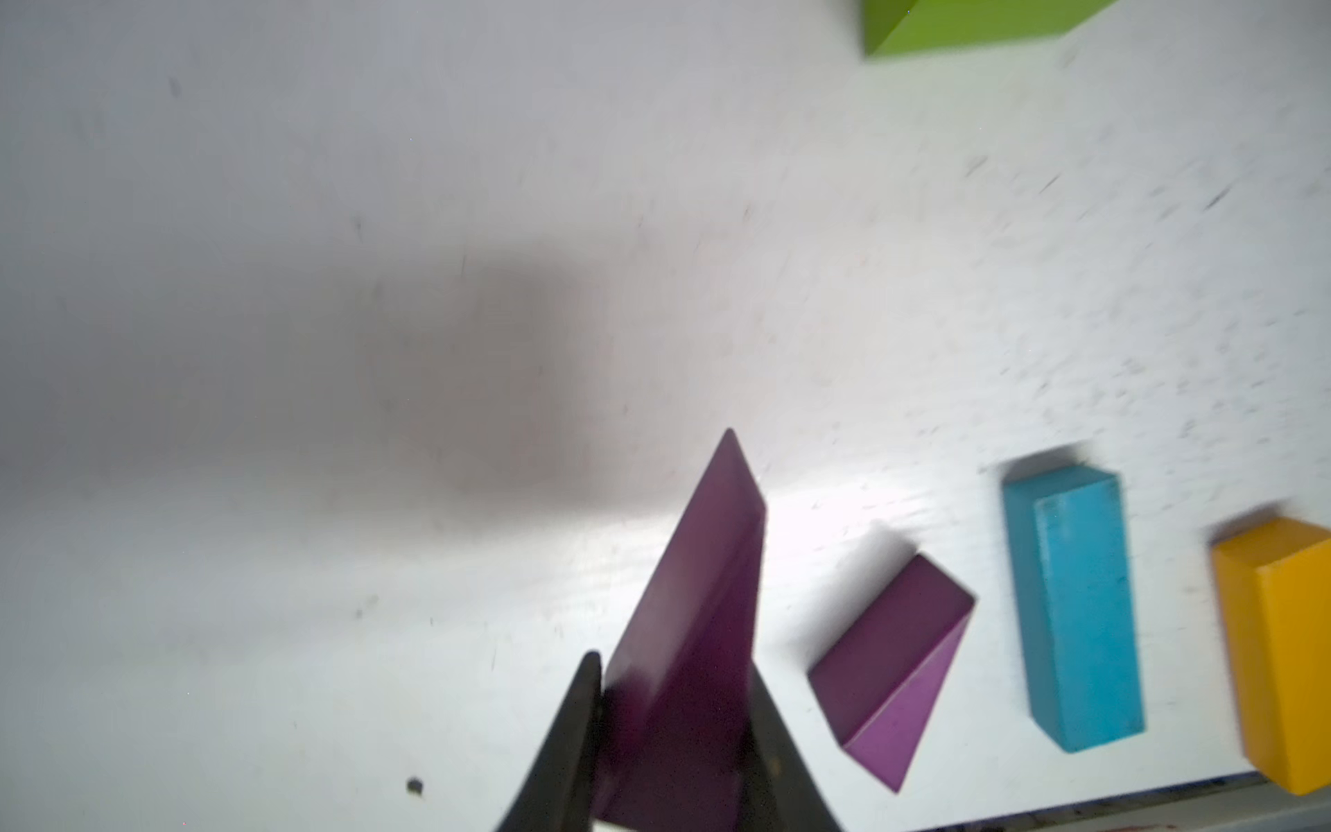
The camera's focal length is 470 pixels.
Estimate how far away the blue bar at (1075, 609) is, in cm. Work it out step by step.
True span ≈ 9.2 cm
Opposite edges: (1058, 469), (1092, 746)
Apparent span = √((1092 - 1058)² + (746 - 469)²) = 279 px
Depth = focal length × true span / apparent span = 470 × 9.2 / 279 = 15.5 cm
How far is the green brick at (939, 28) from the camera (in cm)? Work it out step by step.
True span ≈ 6.0 cm
Opposite edges: (863, 28), (1072, 28)
Apparent span = 1072 - 863 = 209 px
Depth = focal length × true span / apparent span = 470 × 6.0 / 209 = 13.5 cm
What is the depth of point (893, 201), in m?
0.144
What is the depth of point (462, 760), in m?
0.166
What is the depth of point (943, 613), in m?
0.140
